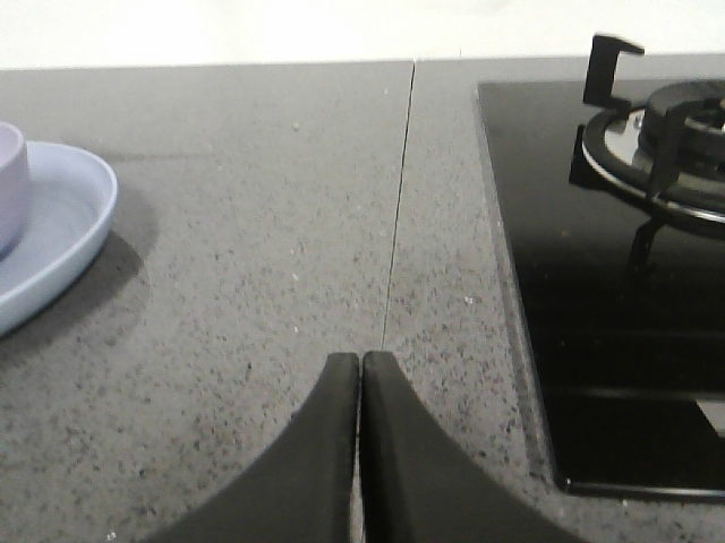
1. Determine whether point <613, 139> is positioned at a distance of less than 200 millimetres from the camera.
no
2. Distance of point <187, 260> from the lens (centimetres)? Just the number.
29.8
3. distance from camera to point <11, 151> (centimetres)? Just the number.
30.1
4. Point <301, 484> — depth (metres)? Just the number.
0.069
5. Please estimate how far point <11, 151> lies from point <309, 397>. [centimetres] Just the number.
28.5
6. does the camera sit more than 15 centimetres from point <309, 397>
no
